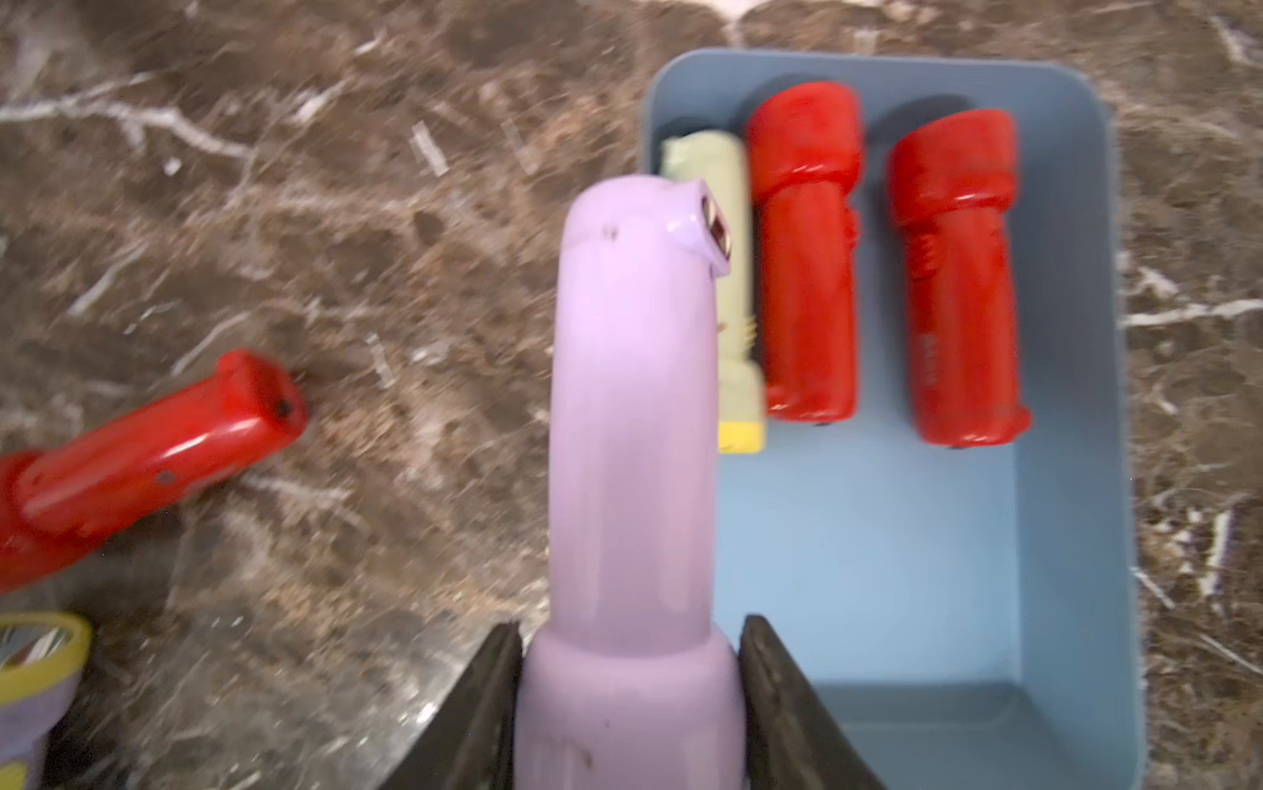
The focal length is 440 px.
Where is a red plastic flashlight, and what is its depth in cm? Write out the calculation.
Position in the image: (804, 133)
Endpoints: (760, 256), (853, 250)
Apparent span = sqrt((853 - 760)^2 + (256 - 250)^2) = 93 px
Physical span: about 3.5 cm
Depth = focal length * physical span / apparent span = 440 * 3.5 / 93 = 16.6 cm
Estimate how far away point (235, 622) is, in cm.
19.6
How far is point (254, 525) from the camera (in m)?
0.20
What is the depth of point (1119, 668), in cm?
16.5
